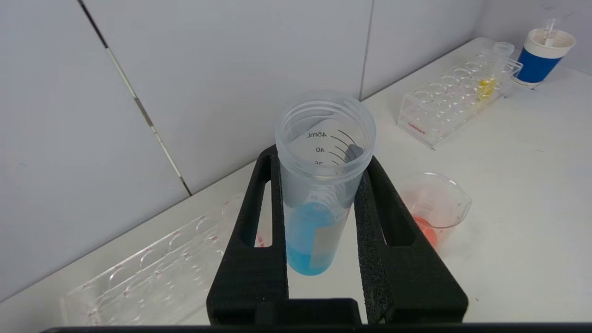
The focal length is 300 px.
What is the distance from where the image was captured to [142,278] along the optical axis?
0.414 meters

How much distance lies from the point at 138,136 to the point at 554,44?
31.63 inches

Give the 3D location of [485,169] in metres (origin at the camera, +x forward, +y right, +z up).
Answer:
(0.512, 0.333, -0.009)

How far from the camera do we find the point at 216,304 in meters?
0.065

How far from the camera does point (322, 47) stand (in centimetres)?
48.6

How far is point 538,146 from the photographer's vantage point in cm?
53.9

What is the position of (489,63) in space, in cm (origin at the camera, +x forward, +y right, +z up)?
(66.0, 43.8, 22.6)

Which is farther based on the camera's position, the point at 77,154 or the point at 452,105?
the point at 452,105

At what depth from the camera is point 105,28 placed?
0.958ft

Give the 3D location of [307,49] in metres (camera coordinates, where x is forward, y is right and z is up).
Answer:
(0.468, 0.023, 0.181)

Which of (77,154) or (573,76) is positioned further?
(573,76)

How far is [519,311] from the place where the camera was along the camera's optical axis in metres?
0.369

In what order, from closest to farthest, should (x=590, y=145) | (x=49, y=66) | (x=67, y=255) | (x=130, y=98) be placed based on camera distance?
(x=49, y=66) < (x=130, y=98) < (x=67, y=255) < (x=590, y=145)

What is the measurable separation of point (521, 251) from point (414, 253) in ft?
1.510

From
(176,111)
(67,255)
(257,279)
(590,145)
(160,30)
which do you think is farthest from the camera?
(590,145)

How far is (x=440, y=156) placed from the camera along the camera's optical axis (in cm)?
53.8

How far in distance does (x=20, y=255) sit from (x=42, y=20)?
30.8 centimetres

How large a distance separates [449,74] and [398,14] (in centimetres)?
20.3

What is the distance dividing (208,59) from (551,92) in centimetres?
71.3

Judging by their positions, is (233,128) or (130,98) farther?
(233,128)

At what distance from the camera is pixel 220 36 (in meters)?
0.369

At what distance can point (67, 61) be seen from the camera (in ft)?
0.950

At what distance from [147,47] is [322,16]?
256 millimetres
